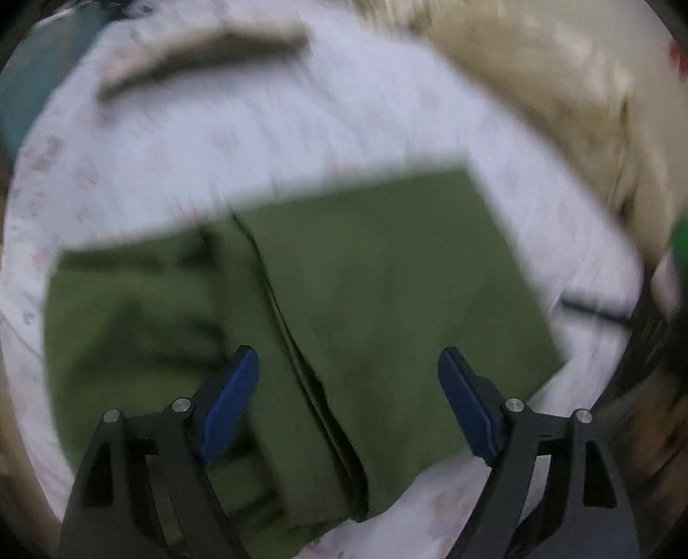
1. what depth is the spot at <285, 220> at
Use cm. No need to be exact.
20 centimeters or so.
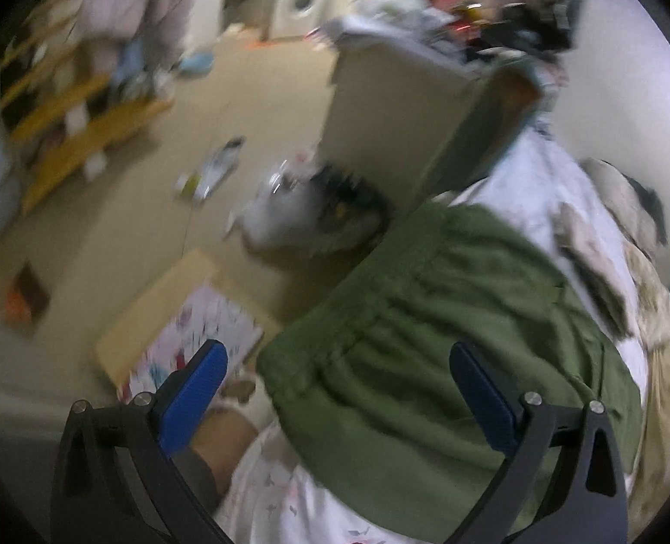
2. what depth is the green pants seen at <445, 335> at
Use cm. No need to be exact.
19 centimeters or so.
